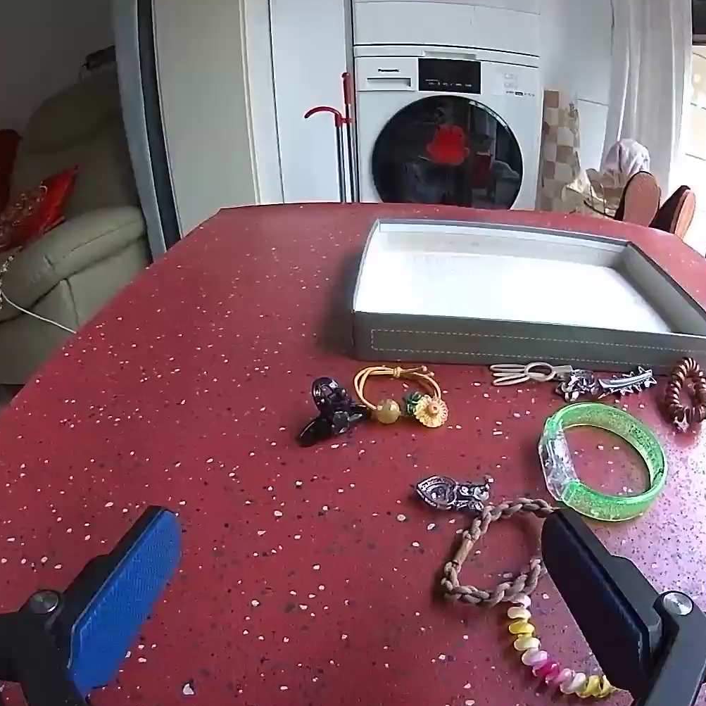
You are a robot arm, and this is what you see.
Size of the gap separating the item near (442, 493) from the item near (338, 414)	5 centimetres
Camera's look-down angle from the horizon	34 deg
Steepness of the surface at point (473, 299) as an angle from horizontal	2 deg
